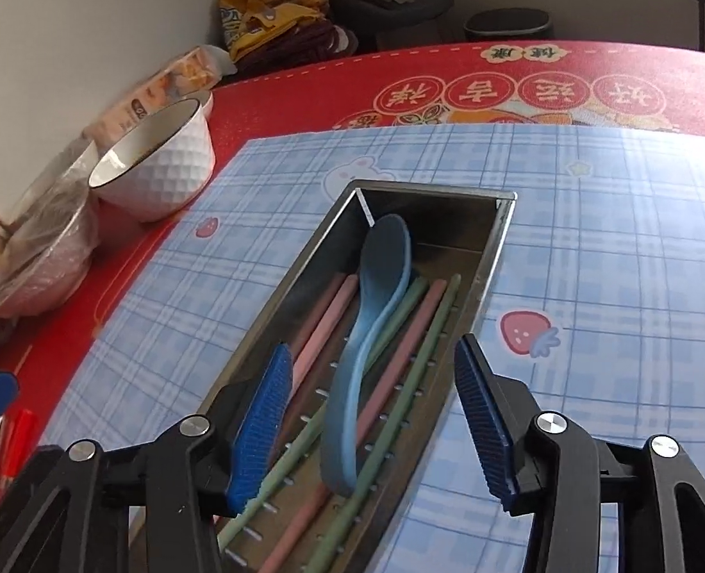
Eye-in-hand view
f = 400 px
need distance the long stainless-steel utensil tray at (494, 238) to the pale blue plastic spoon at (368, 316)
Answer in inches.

2.7 inches

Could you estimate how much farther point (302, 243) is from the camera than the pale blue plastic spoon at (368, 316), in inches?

3.1 inches

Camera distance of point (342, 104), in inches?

15.4 inches

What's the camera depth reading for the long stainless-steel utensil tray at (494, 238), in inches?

6.4 inches

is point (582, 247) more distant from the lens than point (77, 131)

No

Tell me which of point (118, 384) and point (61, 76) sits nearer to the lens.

Point (118, 384)

